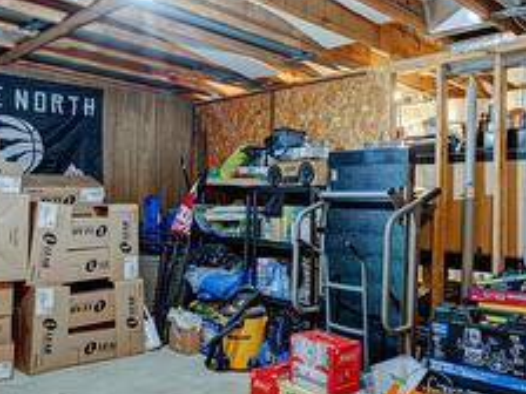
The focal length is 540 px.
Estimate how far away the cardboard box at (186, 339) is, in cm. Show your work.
Edges: (167, 339), (202, 339)
Actual size ≈ 28.8 cm
Apparent size = 202 - 167 = 35 px
Distance = focal length × actual size / apparent size = 540 × 28.8 / 35 = 444.3 cm
